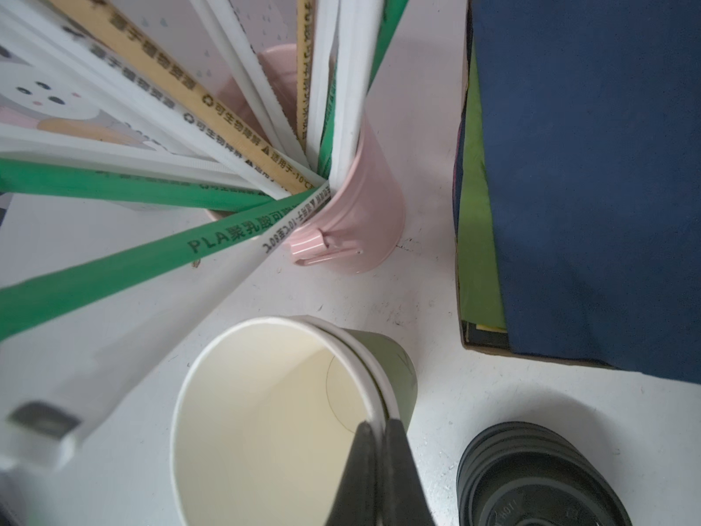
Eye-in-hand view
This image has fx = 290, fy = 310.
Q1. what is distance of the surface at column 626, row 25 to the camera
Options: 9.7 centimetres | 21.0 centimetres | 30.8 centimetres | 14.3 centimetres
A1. 14.3 centimetres

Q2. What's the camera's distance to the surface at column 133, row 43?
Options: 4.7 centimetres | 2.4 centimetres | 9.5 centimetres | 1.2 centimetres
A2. 9.5 centimetres

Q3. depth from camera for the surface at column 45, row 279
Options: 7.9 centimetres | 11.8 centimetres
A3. 7.9 centimetres

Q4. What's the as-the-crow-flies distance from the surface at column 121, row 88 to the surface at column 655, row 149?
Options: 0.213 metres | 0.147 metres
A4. 0.213 metres

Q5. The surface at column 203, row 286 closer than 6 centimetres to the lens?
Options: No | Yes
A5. No

